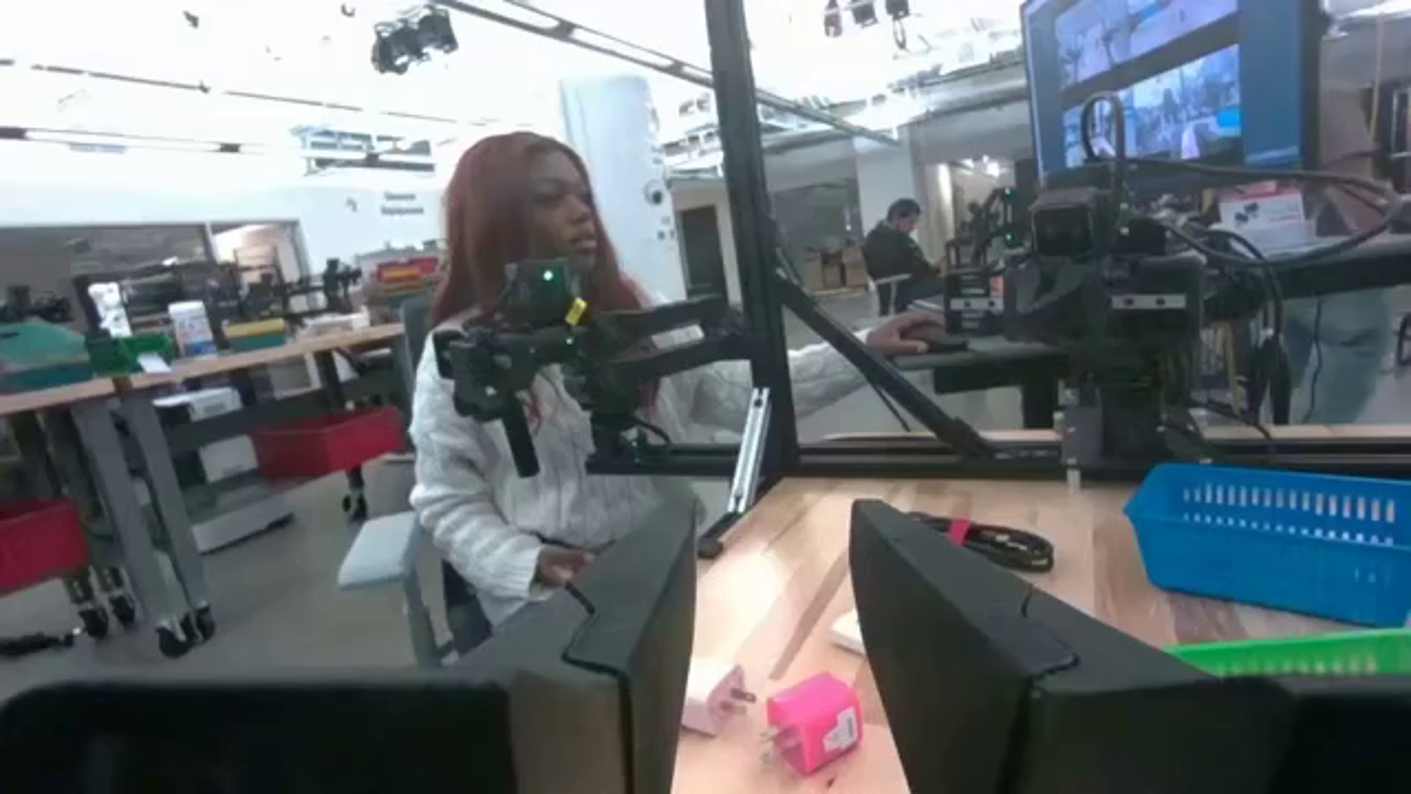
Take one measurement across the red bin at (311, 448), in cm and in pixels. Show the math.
Physical size ≈ 24.5 cm
Opposite edges: (323, 415), (335, 471)
Apparent size = √((335 - 323)² + (471 - 415)²) = 57 px
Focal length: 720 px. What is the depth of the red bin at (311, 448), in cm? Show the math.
Distance from the camera = focal length × physical size / apparent size = 720 × 24.5 / 57 = 309.5 cm
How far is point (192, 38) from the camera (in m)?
3.80
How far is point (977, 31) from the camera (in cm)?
391.5
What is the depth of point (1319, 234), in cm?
104.3
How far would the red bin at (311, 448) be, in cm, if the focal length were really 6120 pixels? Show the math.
Distance from the camera = focal length × physical size / apparent size = 6120 × 24.5 / 57 = 2630.5 cm
